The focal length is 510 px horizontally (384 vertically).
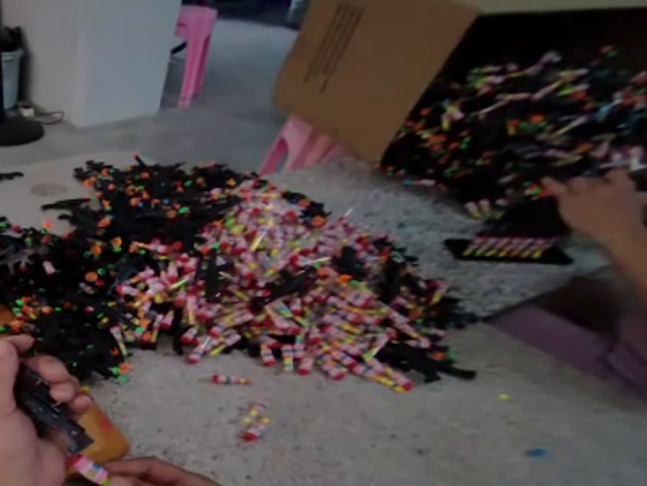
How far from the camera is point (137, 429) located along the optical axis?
1.758 feet

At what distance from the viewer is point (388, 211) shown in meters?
1.261

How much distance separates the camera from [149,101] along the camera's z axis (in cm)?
297.6

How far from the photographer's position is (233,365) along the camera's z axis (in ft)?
2.291

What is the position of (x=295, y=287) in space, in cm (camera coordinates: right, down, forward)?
(-2.4, 7.1, 78.9)

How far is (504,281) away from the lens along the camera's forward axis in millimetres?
1108

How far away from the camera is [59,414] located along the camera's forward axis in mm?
295

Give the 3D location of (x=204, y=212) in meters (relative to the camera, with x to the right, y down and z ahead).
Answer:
(-0.152, -0.071, 0.832)

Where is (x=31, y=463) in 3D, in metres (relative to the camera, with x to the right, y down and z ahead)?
(-0.147, 0.161, 0.249)

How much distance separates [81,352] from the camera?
603 millimetres

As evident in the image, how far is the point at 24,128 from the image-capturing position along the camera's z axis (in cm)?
269.5

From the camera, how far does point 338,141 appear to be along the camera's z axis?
5.526 feet
